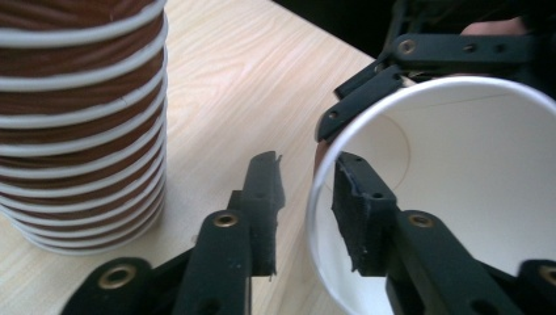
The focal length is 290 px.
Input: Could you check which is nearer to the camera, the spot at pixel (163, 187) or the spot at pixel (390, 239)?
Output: The spot at pixel (390, 239)
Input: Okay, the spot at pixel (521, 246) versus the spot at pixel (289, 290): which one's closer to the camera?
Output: The spot at pixel (521, 246)
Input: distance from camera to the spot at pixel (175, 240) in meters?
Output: 0.195 m
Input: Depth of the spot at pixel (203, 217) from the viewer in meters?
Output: 0.212 m
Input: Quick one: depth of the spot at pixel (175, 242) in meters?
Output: 0.195 m
